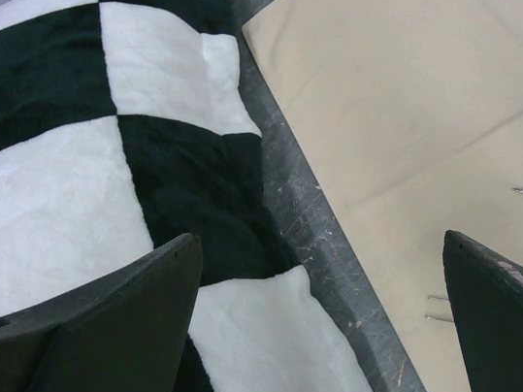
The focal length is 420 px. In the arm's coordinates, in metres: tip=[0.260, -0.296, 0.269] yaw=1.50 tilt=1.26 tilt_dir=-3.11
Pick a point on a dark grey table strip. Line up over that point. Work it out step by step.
Dark grey table strip: at (341, 281)
Going straight down, the gripper lands at: (408, 306)
Offset right in the image ≈ -0.063 m
Offset up in the image ≈ 0.025 m
Image right, in the arm's axes = (cos(yaw), sin(yaw)) = (cos(1.50), sin(1.50)) = (0.071, 0.997)
Image up, in the arm's axes = (-sin(yaw), cos(yaw)) = (-0.997, 0.071)
Move = offset right × image right + offset up × image up = -0.063 × (0.071, 0.997) + 0.025 × (-0.997, 0.071) = (-0.029, -0.061) m
Goal = tip + move = (0.260, -0.296) + (-0.029, -0.061) = (0.231, -0.357) m
Length of the move = √((-0.029)² + (-0.061)²) = 0.068 m
Lined up to begin with (within 0.02 m)? 0.068 ≥ 0.02, so no
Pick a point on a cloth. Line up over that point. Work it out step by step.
Cloth: at (477, 77)
Going straight down, the gripper lands at: (408, 306)
Offset right in the image ≈ 0.086 m
Offset up in the image ≈ 0.216 m
Image right, in the arm's axes = (cos(yaw), sin(yaw)) = (cos(1.50), sin(1.50)) = (0.071, 0.997)
Image up, in the arm's axes = (-sin(yaw), cos(yaw)) = (-0.997, 0.071)
Move = offset right × image right + offset up × image up = 0.086 × (0.071, 0.997) + 0.216 × (-0.997, 0.071) = (-0.209, 0.101) m
Goal = tip + move = (0.260, -0.296) + (-0.209, 0.101) = (0.051, -0.195) m
Length of the move = √((-0.209)² + 0.101²) = 0.232 m
Lined up to begin with (within 0.02 m)? 0.232 ≥ 0.02, so no
